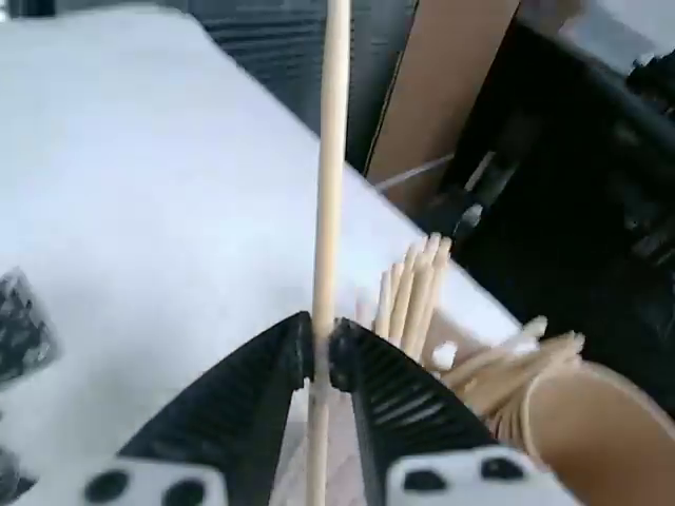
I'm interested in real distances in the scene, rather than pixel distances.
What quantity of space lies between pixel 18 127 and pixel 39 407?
0.931 feet

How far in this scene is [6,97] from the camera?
0.46 m

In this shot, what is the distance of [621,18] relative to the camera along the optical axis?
6.032 feet

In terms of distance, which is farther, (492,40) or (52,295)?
(492,40)

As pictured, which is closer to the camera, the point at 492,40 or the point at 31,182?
the point at 31,182

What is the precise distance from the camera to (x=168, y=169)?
0.47m

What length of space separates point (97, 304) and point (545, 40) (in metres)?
1.56

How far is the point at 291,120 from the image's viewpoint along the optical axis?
0.59 metres

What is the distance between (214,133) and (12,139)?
0.614ft

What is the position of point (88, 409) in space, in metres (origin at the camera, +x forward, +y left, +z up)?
(0.305, 0.166, -0.100)

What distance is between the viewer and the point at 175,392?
0.33 meters

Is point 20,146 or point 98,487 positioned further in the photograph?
point 20,146

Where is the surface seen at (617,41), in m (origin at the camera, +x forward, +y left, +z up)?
(1.664, -0.943, 0.741)

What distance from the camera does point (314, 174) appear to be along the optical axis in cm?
53.9

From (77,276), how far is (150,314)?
0.06 m

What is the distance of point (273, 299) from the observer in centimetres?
40.9

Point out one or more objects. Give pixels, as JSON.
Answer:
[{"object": "cup wall", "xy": [592, 423]}]

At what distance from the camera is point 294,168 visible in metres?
0.54
